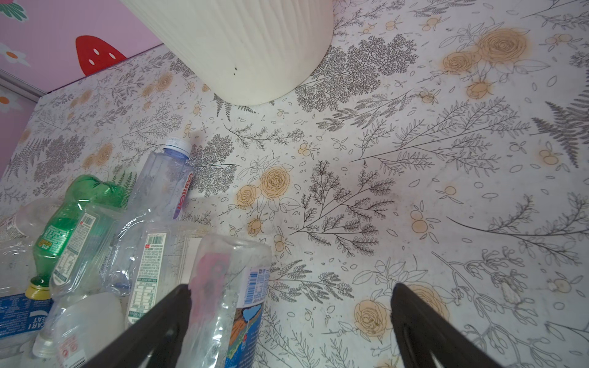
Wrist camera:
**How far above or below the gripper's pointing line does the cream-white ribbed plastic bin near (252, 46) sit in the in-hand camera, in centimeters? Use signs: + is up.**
+10.7

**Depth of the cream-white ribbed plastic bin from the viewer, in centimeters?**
21.8

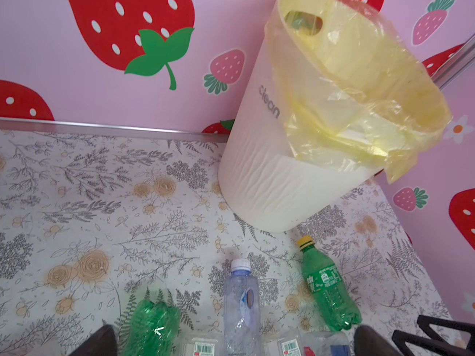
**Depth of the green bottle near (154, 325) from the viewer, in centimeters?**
30.4

